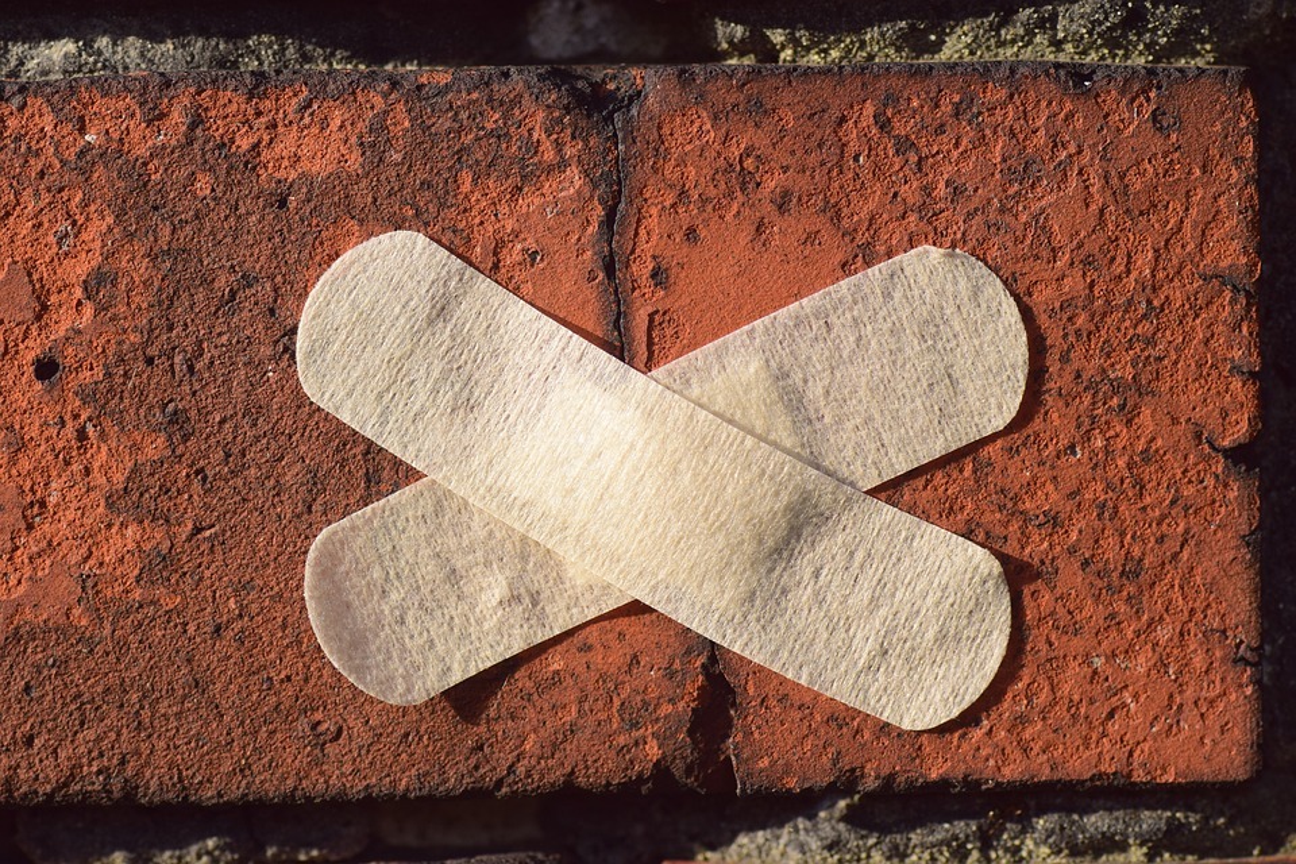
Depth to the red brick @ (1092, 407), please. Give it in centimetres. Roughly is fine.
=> 13 cm.
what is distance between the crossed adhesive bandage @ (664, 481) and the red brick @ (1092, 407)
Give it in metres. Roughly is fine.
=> 0.04 m.
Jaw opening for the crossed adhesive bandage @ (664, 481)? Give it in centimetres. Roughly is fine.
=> 2 cm.
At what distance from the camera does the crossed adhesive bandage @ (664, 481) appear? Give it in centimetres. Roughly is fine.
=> 13 cm.
